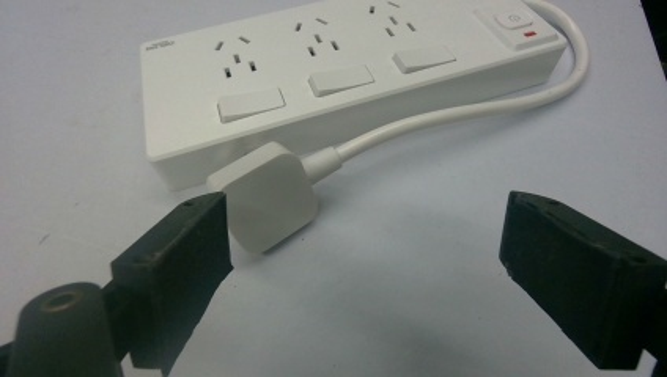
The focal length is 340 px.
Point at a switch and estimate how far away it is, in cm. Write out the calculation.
Pixel: (329, 82)
Edges: (311, 86), (368, 72)
Size in the image = √((368 − 311)² + (86 − 72)²) = 59 px
Real size ≈ 2.8 cm
Distance = focal length × real size ÷ size in the image = 340 × 2.8 ÷ 59 = 16.1 cm
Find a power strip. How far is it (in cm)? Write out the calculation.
Pixel: (298, 76)
Edges: (145, 120), (543, 21)
Size in the image = √((543 − 145)² + (120 − 21)²) = 410 px
Real size ≈ 20.5 cm
Distance = focal length × real size ÷ size in the image = 340 × 20.5 ÷ 410 = 17.0 cm
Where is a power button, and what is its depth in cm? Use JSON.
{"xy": [513, 19], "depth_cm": 17.9}
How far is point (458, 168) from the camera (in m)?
0.16
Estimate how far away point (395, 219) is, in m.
0.15
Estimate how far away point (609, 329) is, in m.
0.07
